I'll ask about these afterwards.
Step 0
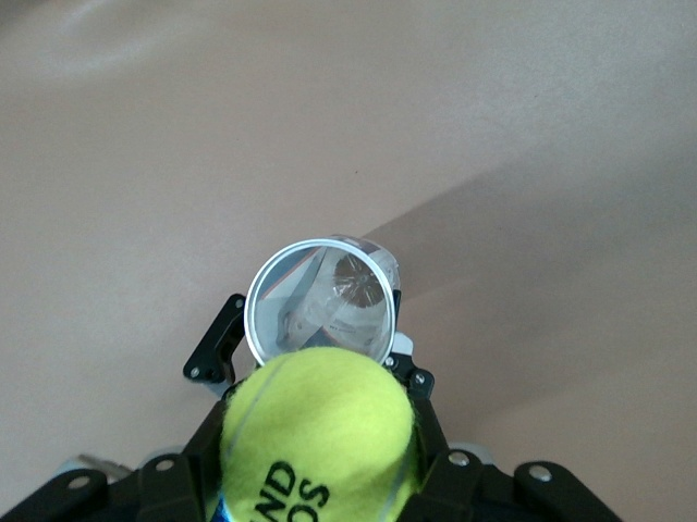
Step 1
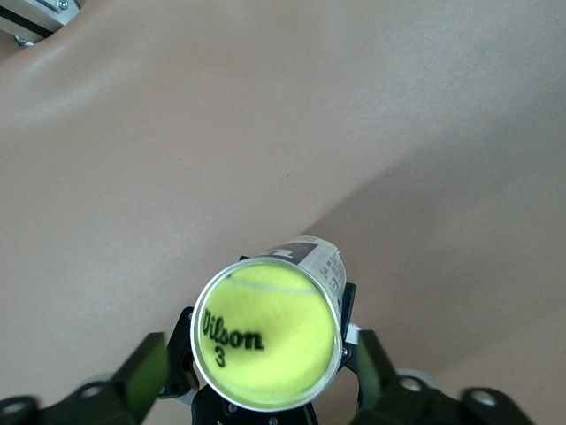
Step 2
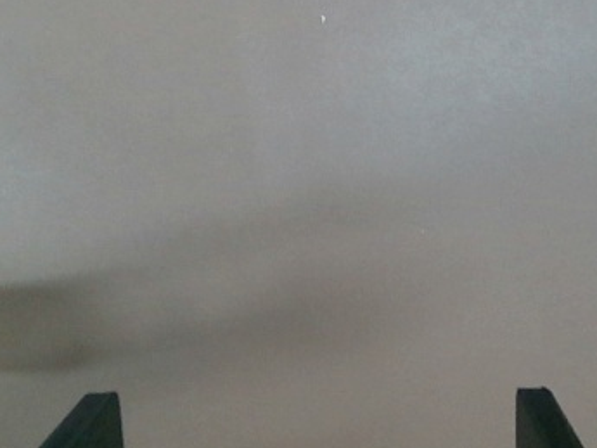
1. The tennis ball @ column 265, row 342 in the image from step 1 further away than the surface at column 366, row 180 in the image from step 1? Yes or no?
no
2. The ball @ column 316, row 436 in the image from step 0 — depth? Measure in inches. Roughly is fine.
4 inches
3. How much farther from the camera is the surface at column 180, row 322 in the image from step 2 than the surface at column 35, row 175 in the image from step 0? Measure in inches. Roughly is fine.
7 inches
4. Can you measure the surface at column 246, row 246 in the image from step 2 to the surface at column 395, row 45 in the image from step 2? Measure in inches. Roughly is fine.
8 inches
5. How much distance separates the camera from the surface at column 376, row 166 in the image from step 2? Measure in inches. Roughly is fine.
22 inches
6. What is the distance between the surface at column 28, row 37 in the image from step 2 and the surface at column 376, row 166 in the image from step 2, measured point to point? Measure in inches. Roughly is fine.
13 inches
